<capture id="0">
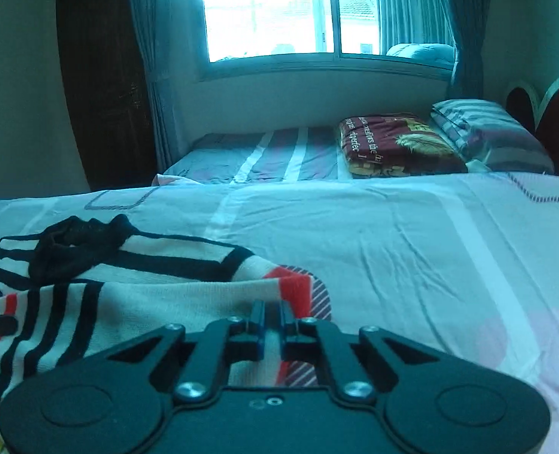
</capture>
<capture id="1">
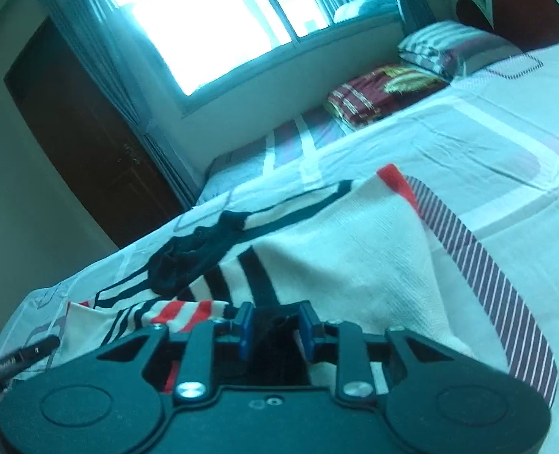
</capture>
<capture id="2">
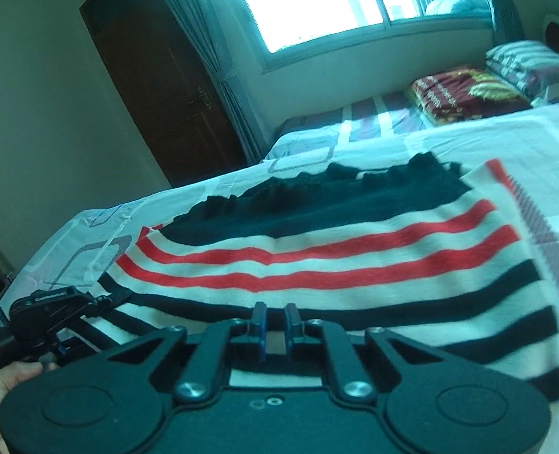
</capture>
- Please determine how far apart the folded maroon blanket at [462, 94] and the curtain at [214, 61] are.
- 138 cm.
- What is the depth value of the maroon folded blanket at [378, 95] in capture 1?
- 102 cm.
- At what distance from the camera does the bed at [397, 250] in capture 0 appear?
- 21 cm.
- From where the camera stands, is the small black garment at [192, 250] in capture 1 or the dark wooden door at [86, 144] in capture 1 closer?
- The small black garment.
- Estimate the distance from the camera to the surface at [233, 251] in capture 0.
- 21 cm.
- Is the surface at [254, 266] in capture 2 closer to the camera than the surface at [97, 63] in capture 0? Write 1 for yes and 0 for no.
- 1
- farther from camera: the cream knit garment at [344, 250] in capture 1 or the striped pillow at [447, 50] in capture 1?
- The striped pillow.
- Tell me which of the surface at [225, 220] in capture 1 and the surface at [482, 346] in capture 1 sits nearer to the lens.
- The surface at [482, 346] in capture 1.
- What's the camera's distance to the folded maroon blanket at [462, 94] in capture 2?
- 88 cm.
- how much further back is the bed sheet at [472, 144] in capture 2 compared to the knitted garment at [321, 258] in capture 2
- 6 cm.
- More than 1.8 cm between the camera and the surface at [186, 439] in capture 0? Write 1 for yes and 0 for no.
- 1
